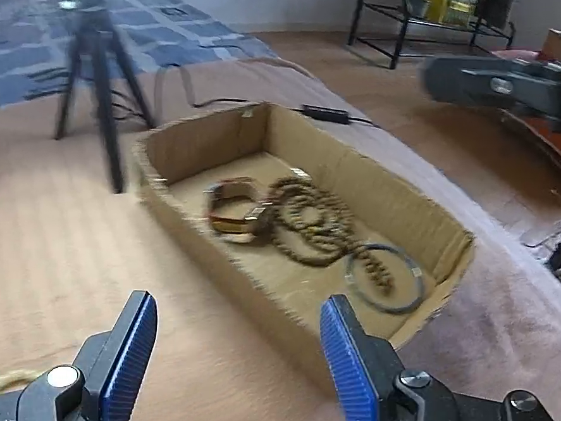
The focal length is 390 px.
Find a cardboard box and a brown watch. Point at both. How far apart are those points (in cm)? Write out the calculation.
Cardboard box: at (264, 141), depth ≈ 42.9 cm
Brown watch: at (257, 218), depth ≈ 32.2 cm
Difference across the image ≈ 8.3 cm
Depth difference = 42.9 - 32.2 = 10.7 cm
Distance = √(difference across the image² + depth difference²) = √(8.3² + 10.7²) = 13.5 cm
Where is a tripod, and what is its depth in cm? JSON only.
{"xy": [95, 21], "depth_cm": 31.7}
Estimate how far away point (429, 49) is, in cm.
209.0
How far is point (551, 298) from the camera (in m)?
0.311
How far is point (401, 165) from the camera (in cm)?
45.9
